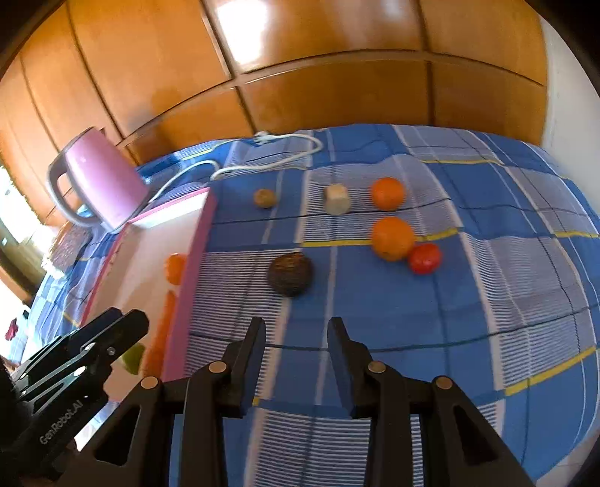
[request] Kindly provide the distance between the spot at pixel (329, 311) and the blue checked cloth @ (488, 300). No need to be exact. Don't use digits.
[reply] Fourteen centimetres.
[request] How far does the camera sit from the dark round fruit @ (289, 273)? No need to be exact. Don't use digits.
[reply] Nineteen centimetres.
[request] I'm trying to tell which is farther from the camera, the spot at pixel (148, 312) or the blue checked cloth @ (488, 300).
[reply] The spot at pixel (148, 312).
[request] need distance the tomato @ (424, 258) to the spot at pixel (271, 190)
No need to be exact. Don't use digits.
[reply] Twenty-two centimetres.
